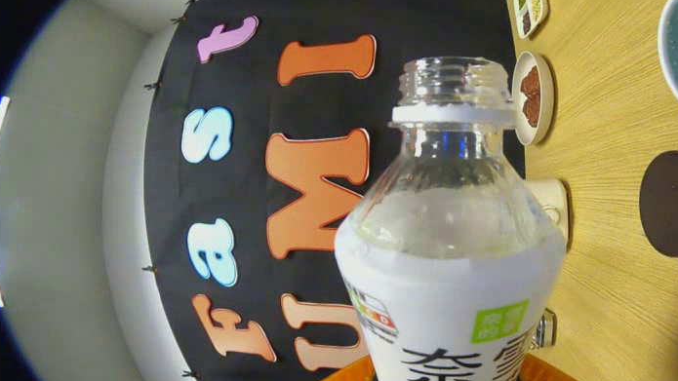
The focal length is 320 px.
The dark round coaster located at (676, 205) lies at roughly 139 millimeters from the camera.
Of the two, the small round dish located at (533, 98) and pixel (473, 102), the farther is the small round dish located at (533, 98).
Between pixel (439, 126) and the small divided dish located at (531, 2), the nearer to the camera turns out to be pixel (439, 126).
